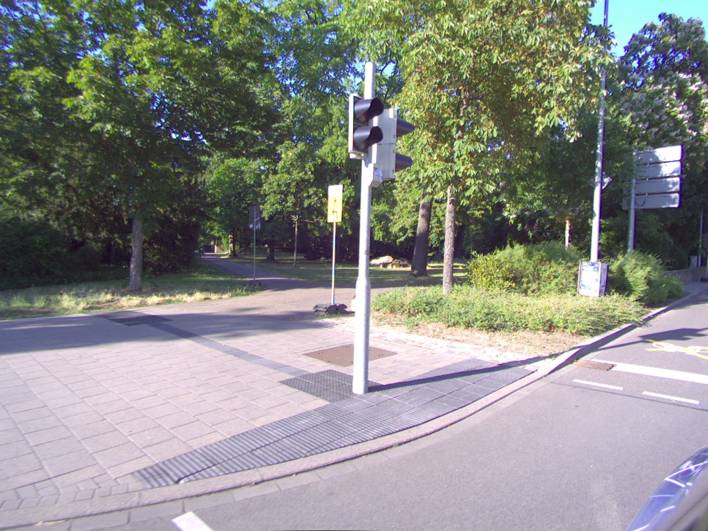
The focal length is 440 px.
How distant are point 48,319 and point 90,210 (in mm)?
10749

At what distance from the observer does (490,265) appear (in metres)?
13.0

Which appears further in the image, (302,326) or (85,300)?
(85,300)

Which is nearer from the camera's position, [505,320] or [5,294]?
[505,320]

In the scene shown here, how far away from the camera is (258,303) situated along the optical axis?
11172 mm

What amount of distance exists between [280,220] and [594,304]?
33186 mm

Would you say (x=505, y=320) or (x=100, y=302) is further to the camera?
(x=100, y=302)

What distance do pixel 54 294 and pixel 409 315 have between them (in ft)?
30.9

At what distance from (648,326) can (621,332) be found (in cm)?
132

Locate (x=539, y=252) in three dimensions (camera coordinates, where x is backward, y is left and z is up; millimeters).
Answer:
(-12976, -5298, 376)

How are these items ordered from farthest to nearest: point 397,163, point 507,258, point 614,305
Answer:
point 507,258 → point 614,305 → point 397,163

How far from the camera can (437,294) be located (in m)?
10.5

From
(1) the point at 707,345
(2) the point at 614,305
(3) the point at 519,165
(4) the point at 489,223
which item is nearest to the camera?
(1) the point at 707,345

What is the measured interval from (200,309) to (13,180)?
6.37 m

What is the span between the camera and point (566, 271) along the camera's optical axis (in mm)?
12406

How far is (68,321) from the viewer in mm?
8215

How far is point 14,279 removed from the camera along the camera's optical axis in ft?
42.7

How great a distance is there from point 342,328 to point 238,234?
60.0m

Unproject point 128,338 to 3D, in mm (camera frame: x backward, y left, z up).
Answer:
(-6862, 3618, -1132)

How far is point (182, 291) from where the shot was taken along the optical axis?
13.6 m

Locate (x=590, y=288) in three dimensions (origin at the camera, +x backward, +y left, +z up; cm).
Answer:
(-1202, -620, -58)

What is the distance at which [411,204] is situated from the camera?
33.0 meters

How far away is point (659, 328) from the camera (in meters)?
9.43
